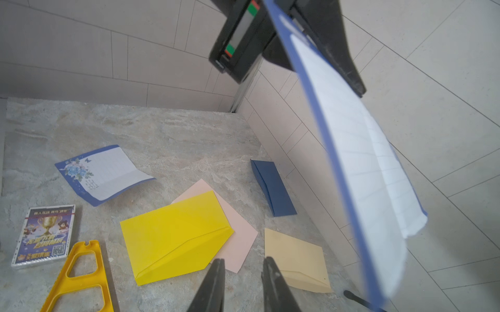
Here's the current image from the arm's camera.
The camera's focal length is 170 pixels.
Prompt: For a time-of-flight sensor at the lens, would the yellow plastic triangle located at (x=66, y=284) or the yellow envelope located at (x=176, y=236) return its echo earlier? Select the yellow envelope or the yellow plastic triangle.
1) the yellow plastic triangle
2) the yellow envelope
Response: 1) the yellow plastic triangle

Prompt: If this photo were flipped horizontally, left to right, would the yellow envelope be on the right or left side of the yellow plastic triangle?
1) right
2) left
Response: 2) left

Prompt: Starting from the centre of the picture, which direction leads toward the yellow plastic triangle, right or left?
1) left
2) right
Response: 1) left

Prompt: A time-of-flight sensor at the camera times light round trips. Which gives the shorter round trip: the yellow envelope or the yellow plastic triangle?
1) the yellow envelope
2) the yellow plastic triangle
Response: 2) the yellow plastic triangle

